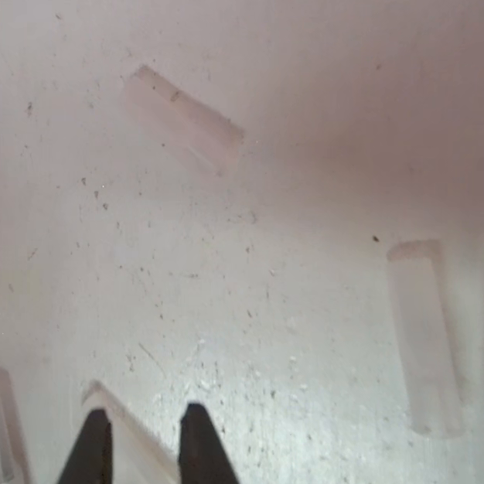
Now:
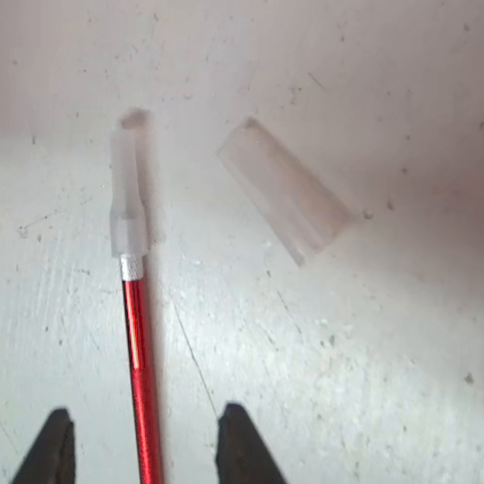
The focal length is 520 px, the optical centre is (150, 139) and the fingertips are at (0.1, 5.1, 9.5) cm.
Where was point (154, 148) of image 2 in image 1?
[20, 405]
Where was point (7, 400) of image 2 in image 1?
out of view
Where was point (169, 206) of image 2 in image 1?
[42, 461]
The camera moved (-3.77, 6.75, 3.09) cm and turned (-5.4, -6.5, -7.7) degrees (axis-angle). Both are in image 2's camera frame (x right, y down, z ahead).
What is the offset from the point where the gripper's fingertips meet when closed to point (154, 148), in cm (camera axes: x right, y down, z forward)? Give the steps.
In image 1: (20, 405)
Lens distortion: small, but non-square pixels can throw off triangulation
Depth by eye ≈ 18.1 cm
Right of the camera = (x - centre x) × depth / focal length = (154 - 150) × 18.1 / 520 = 0.1 cm
Down from the camera = (y - centre y) × depth / focal length = (148 - 139) × 18.1 / 520 = 0.3 cm
Offset = (right, down, depth) - fingertips = (0.1, 0.3, 18.1) - (0.1, 5.1, 9.5) = (0.0, -4.8, 8.6) cm
If I closed now, would that point be between the fingertips? no
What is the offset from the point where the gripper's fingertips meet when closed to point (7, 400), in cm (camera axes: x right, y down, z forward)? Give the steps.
In image 1: out of view, so can't triangulate
Depth by eye ≈ 22.3 cm
Right of the camera ≈ -6.1 cm
Down from the camera ≈ 10.4 cm
Offset = (right, down, depth) - fingertips = (-6.1, 10.4, 22.3) - (0.1, 5.1, 9.5) = (-6.2, 5.3, 12.8) cm
If I closed now, would that point be between the fingertips? no
